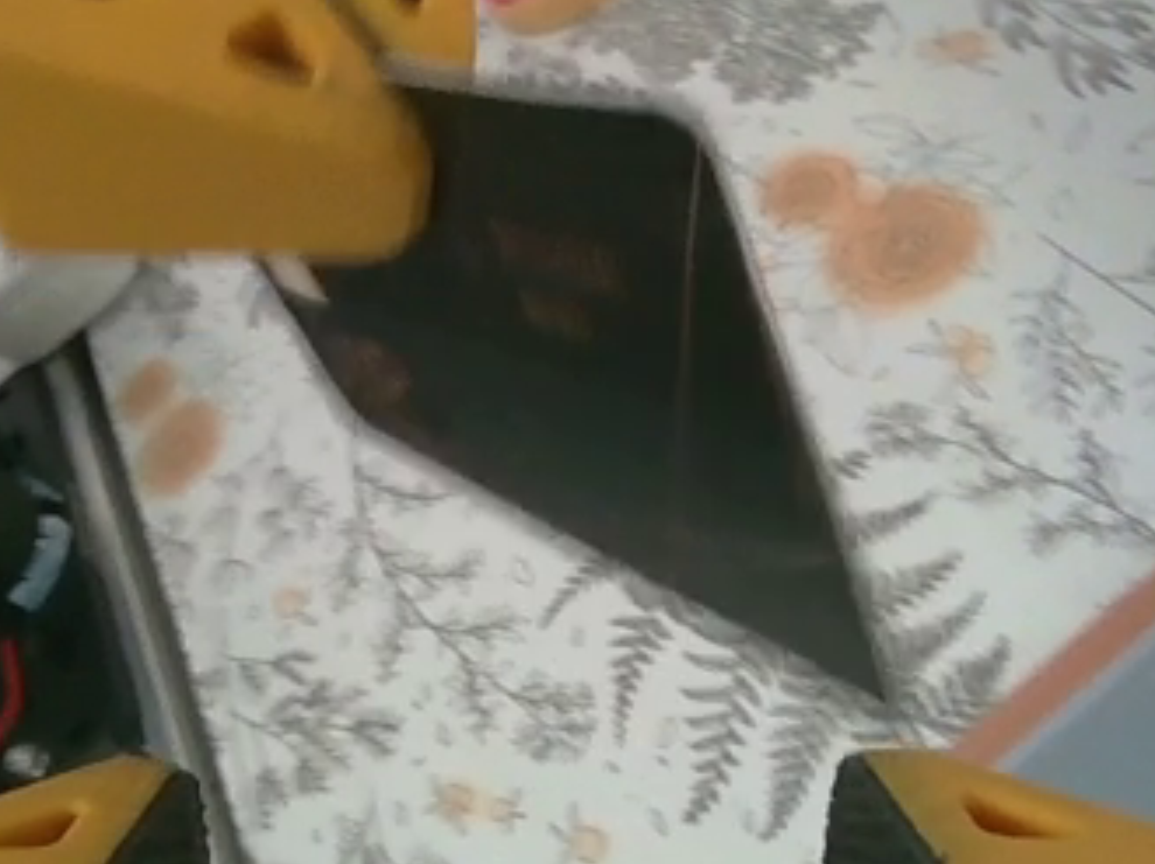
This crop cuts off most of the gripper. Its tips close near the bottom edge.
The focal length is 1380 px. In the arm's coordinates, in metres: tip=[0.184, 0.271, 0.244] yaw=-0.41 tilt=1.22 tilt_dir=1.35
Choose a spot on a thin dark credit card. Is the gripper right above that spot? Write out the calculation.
Thin dark credit card: at (565, 344)
Where the gripper would land: below the picture
Gap right in the picture ≈ 0.009 m
Gap up in the picture ≈ 0.034 m
Picture right, in the arm's axes = (cos(yaw), sin(yaw)) = (cos(-0.41), sin(-0.41)) = (0.917, -0.399)
Picture up, in the arm's axes = (-sin(yaw), cos(yaw)) = (0.399, 0.917)
Move = gap right × picture right + gap up × picture up = 0.009 × (0.917, -0.399) + 0.034 × (0.399, 0.917) = (0.022, 0.028) m
New position = tip + move = (0.184, 0.271) + (0.022, 0.028) = (0.206, 0.299) m
Length of the move = √(0.022² + 0.028²) = 0.036 m
Lined up (within 0.02 m)? 0.036 ≥ 0.02, so no
